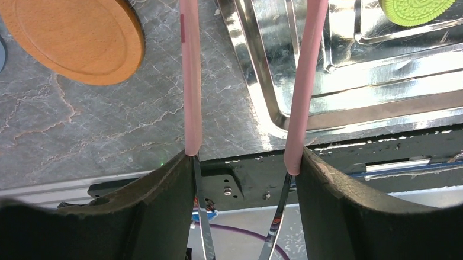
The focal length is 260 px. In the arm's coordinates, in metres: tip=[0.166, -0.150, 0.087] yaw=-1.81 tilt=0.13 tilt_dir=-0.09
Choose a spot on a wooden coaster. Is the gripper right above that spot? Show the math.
Wooden coaster: pixel (71, 22)
Where the gripper would land: (247, 81)
Error right in the image ≈ -0.119 m
Error up in the image ≈ 0.046 m
Image right, in the arm's axes = (cos(yaw), sin(yaw)) = (cos(-1.81), sin(-1.81)) = (-0.237, -0.972)
Image up, in the arm's axes = (-sin(yaw), cos(yaw)) = (0.972, -0.237)
Move = error right × image right + error up × image up = -0.119 × (-0.237, -0.972) + 0.046 × (0.972, -0.237) = (0.073, 0.105) m
Target = tip + move = (0.166, -0.150) + (0.073, 0.105) = (0.239, -0.045) m
Length of the move = √(0.073² + 0.105²) = 0.128 m
Lined up (within 0.02 m)? 0.128 ≥ 0.02, so no
